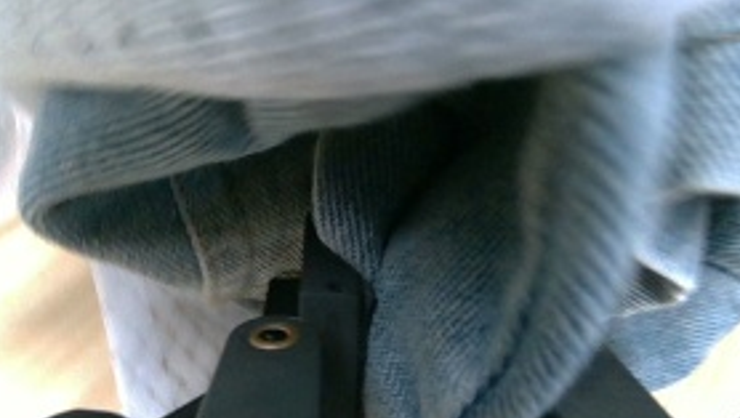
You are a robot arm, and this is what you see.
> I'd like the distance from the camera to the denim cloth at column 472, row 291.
roughly 7.3 cm
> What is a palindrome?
A palindrome is a word or phrase that reads the same forwards and backwards.
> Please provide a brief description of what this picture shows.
The picture shows a close-up of folded, faded blue denim with the black parts of a gripper at the bottom and a pale, blurred background.
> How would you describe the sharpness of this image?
Soft, with noticeable blur
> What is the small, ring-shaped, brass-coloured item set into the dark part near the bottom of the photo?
A metal fastener or bushing
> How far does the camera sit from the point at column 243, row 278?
roughly 9.3 cm
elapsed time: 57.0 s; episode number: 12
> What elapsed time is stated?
57.0 s
